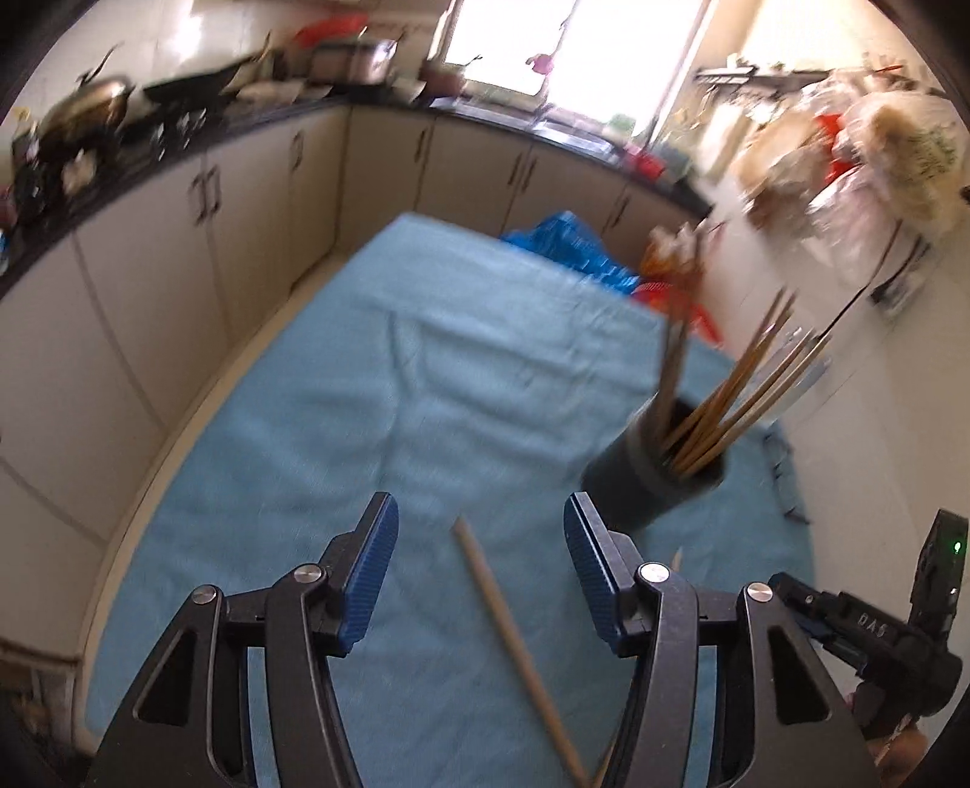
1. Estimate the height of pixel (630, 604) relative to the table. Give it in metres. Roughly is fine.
0.18
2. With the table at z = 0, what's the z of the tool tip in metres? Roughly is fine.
0.13
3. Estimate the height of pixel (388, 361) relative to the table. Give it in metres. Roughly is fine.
0.00
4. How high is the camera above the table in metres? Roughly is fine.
0.25
